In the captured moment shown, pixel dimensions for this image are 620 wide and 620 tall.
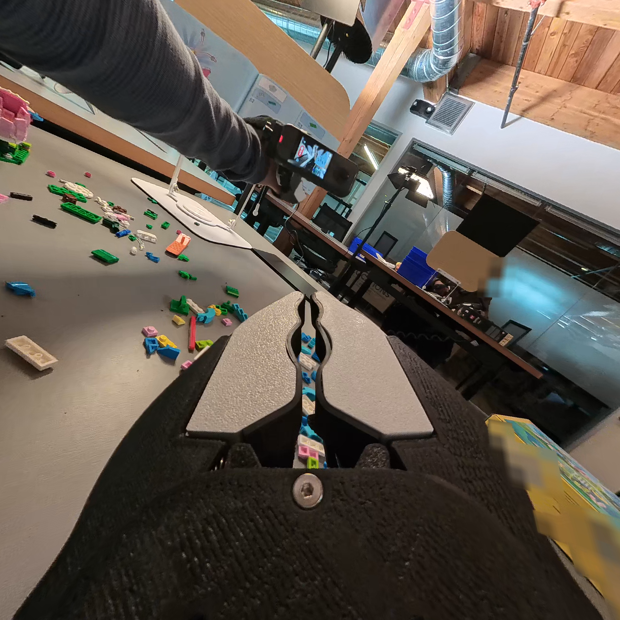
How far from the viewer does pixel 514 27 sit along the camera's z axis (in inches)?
104.22

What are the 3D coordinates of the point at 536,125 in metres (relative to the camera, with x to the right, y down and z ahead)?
(2.600, -2.117, 2.990)

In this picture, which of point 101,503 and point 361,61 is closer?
point 101,503

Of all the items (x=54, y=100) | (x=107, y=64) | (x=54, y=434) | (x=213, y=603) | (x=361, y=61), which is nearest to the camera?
(x=213, y=603)

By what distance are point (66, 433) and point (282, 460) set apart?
11.7 centimetres

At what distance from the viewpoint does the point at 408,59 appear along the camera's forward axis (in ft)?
8.384

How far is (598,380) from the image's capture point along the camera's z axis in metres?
2.866

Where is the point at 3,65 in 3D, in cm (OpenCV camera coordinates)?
(-53.4, -42.6, 45.3)

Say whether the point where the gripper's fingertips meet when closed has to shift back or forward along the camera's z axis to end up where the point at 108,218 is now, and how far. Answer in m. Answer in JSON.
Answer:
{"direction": "forward", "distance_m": 0.170}

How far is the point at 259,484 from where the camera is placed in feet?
0.164

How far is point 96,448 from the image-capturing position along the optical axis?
12.6cm

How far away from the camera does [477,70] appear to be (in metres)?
3.197

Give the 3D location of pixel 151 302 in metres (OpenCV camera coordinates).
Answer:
(-0.146, -0.007, 0.240)

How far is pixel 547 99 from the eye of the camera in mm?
2898

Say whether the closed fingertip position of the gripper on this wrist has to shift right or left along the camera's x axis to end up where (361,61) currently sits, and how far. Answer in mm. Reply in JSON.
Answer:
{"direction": "right", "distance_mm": 371}

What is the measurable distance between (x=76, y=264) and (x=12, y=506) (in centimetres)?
19.1

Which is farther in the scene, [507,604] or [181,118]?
[181,118]

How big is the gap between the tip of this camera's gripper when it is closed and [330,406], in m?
0.082

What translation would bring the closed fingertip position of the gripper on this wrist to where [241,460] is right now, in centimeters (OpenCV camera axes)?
(-1.5, 4.3, -8.7)

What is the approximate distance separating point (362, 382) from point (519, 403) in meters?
4.259

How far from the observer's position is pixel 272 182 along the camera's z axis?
14.98 inches

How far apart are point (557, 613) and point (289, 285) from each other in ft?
1.700

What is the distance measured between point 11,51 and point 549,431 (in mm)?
4517

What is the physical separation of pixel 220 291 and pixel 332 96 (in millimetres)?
474

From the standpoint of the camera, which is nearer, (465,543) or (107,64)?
(465,543)

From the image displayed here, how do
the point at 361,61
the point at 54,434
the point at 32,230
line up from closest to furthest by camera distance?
the point at 54,434
the point at 32,230
the point at 361,61

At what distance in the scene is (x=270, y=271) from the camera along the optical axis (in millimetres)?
537
